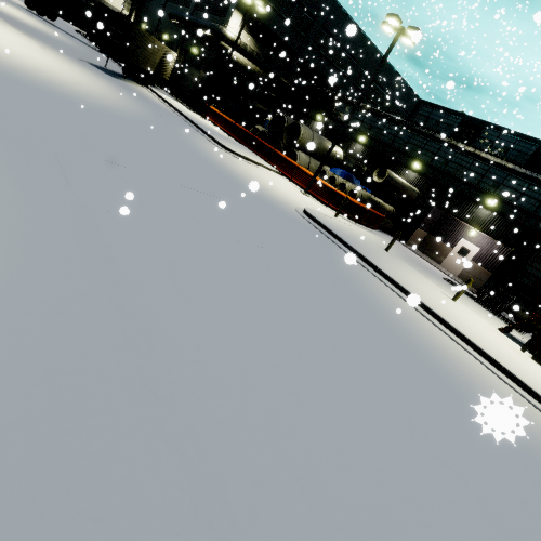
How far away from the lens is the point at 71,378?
3025 mm

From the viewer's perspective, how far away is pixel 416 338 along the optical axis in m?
9.21

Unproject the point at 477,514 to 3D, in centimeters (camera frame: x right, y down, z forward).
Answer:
(259, 306, 436)

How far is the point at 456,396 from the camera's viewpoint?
23.8ft

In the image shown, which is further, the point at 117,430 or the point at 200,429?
the point at 200,429

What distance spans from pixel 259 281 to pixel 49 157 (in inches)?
196

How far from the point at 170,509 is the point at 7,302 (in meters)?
2.53

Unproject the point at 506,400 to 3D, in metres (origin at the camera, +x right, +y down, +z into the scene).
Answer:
(0.97, 0.54, 1.44)

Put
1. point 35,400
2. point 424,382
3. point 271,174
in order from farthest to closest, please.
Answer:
point 271,174 > point 424,382 > point 35,400

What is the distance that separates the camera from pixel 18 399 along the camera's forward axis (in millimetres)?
2630

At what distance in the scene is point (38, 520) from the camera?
2.07 meters

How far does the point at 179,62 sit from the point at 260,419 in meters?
41.1

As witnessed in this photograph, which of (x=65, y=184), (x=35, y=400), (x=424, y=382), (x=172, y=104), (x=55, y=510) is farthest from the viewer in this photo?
(x=172, y=104)

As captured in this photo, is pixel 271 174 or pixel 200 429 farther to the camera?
pixel 271 174

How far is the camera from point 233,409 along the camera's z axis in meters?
3.71

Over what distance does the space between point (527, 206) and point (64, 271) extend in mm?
26149

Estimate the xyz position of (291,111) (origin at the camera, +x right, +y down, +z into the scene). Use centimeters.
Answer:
(229, -1760, 3914)

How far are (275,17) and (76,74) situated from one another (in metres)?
22.2

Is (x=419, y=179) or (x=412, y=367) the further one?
(x=419, y=179)

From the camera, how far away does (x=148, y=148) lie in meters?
12.0

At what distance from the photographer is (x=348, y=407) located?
4876 millimetres

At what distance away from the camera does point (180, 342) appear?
13.7ft

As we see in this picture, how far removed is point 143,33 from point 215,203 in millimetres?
23400
